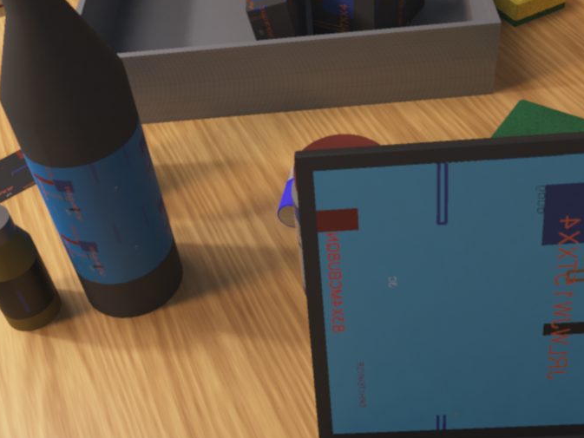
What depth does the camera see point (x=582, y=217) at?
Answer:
40.5 cm.
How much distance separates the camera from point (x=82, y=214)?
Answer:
49.8 cm.
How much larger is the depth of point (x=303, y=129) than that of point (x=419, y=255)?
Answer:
29.1 cm.
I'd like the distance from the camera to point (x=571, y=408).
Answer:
46.2 cm.
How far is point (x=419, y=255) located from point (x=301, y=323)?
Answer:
16.5 cm.
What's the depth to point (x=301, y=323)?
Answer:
56.0 cm.
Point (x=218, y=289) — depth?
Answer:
58.8 cm.
